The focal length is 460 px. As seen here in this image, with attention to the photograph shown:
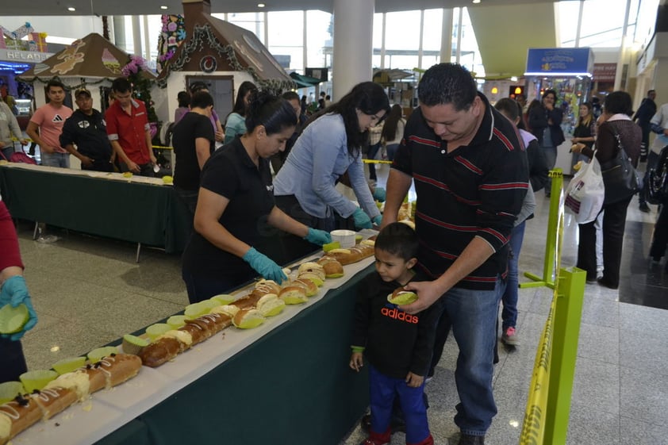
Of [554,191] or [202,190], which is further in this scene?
[554,191]

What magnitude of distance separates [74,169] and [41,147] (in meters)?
0.57

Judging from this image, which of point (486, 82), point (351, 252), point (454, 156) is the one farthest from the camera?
point (486, 82)

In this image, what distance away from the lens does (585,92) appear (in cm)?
1010

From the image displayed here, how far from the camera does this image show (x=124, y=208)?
4.59 meters

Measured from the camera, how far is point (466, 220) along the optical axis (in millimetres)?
1726

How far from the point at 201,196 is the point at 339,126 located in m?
0.85

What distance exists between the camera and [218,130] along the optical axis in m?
5.61

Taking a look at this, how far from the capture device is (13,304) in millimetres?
1346

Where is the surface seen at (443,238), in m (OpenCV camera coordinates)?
(0.43, 0.06, 1.81)

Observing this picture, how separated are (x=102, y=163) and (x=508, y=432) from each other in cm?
486

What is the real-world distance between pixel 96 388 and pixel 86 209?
163 inches

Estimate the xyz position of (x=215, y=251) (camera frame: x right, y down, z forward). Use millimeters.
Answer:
(-527, 131, 2061)

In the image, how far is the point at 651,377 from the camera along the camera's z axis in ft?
9.15

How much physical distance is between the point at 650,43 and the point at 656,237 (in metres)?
10.9

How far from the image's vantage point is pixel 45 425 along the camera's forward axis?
3.58 feet

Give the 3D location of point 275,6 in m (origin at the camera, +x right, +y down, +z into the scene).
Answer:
(-1.34, -4.97, 10.68)

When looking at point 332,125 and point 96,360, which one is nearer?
point 96,360

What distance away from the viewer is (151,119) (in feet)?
31.6

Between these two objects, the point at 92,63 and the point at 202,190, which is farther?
the point at 92,63

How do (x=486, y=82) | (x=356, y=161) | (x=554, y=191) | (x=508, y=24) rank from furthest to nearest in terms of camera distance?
(x=508, y=24) > (x=486, y=82) > (x=554, y=191) > (x=356, y=161)

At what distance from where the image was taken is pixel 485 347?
6.23 feet

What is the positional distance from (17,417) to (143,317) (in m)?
2.46
